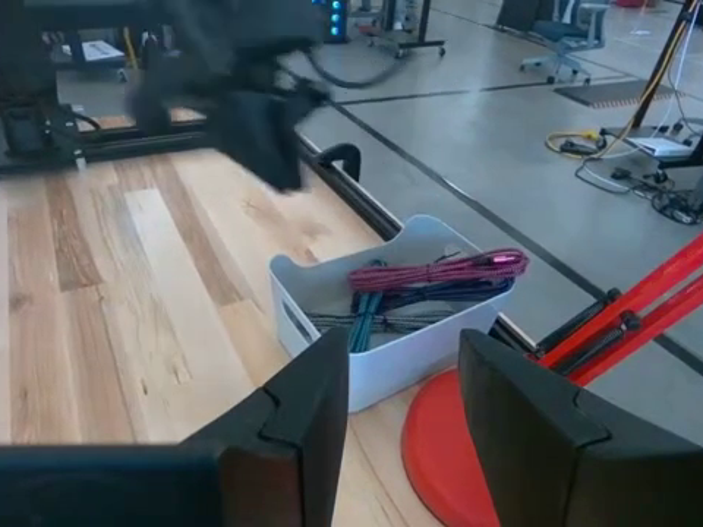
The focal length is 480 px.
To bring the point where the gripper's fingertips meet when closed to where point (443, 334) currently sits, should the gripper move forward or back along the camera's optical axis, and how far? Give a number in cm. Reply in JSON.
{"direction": "forward", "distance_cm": 26.5}

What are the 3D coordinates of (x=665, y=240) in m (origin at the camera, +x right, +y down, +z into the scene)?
(1.540, -0.111, 2.296)

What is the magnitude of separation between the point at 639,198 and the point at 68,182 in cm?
283.0

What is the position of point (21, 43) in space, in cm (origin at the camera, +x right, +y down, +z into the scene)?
(-39.0, -26.0, 56.5)

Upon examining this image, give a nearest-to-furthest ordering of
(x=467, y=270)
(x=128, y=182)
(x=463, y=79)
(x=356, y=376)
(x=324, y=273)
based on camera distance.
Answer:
(x=356, y=376) < (x=467, y=270) < (x=324, y=273) < (x=128, y=182) < (x=463, y=79)

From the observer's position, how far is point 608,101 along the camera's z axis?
12.476ft

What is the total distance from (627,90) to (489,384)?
4.917 metres

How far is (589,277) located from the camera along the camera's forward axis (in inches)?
78.67

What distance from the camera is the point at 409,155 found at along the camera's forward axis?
2.767m

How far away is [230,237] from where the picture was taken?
55.7 cm

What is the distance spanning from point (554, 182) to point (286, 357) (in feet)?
8.622

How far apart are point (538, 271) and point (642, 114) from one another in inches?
84.53

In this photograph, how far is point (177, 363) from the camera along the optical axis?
0.406 metres

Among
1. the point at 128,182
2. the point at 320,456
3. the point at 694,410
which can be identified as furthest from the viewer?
the point at 694,410

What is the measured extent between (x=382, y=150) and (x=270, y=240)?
2.338m

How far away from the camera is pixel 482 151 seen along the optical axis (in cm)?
292.1

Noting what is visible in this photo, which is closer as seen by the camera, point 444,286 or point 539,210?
point 444,286

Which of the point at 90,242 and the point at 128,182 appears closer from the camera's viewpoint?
the point at 90,242

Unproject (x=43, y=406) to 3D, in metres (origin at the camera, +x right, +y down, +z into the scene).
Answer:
(-0.234, 0.109, 0.362)

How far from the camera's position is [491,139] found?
10.098 feet

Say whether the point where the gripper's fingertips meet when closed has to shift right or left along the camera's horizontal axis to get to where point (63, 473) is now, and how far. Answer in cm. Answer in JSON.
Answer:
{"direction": "left", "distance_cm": 3.4}

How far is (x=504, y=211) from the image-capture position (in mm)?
2369

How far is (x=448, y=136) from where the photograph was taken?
9.962 ft

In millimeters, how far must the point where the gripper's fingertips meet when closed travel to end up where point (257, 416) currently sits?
50

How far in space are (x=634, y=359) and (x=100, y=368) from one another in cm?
174.7

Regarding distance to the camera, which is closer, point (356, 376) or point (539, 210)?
point (356, 376)

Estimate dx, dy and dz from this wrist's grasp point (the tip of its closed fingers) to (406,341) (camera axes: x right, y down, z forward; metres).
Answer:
(0.028, 0.039, 0.240)
